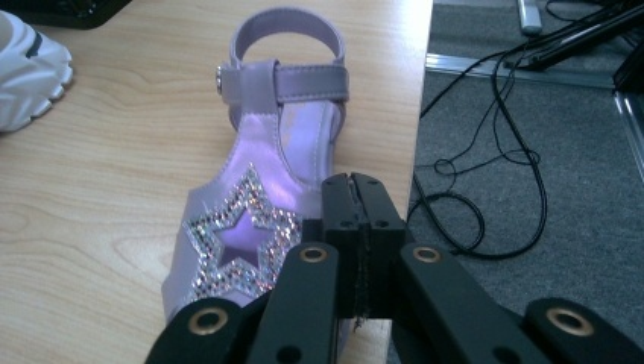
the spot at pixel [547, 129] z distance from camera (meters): 0.976
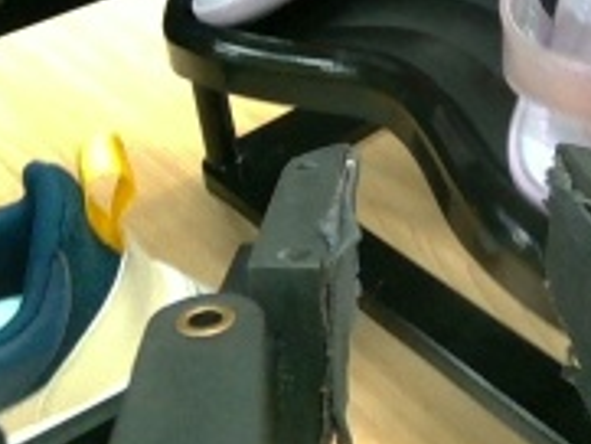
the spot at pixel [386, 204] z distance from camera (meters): 0.351
